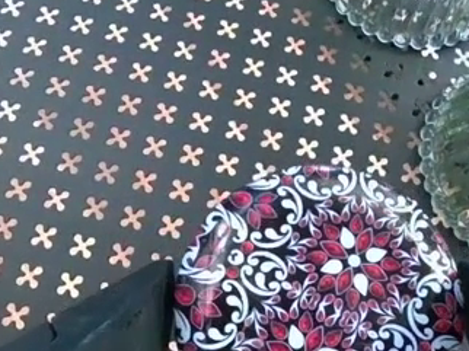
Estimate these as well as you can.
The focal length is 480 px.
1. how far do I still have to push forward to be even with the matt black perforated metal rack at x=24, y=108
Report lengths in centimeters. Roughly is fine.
4 centimeters
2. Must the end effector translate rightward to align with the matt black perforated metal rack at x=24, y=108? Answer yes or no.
no
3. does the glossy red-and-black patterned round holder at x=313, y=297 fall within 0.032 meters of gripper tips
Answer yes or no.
yes
